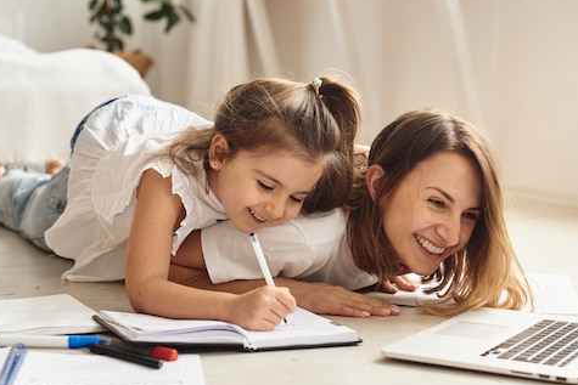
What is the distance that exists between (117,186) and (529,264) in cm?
88

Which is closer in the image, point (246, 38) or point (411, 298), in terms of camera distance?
point (411, 298)

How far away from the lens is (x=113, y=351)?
1057mm

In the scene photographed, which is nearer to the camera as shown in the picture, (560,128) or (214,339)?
(214,339)

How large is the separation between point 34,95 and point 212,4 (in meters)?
1.29

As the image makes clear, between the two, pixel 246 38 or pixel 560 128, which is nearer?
pixel 560 128

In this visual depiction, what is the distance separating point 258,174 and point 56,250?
0.61 metres

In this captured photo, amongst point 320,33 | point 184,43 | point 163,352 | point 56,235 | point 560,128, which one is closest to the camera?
point 163,352

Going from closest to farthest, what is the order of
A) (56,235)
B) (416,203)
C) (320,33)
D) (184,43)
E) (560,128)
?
(416,203) → (56,235) → (560,128) → (320,33) → (184,43)

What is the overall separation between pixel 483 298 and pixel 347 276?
24 cm

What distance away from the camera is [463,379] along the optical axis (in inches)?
41.6

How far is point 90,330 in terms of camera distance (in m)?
1.20

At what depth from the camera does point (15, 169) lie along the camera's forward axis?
2.37m

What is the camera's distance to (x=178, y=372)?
1.01 meters

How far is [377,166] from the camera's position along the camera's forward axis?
1.45 metres

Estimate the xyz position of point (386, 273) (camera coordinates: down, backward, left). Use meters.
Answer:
(0.13, -1.47, -0.15)

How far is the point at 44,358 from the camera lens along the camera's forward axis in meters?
1.02

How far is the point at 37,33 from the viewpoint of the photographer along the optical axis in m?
4.83

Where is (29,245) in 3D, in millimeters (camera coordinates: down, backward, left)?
(116, -2016, 561)

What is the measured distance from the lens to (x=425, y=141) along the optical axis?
1.40 meters

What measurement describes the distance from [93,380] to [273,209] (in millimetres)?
415

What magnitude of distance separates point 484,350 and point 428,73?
238 centimetres

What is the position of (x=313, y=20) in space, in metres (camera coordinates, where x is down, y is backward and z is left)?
(-0.77, -4.14, -0.11)
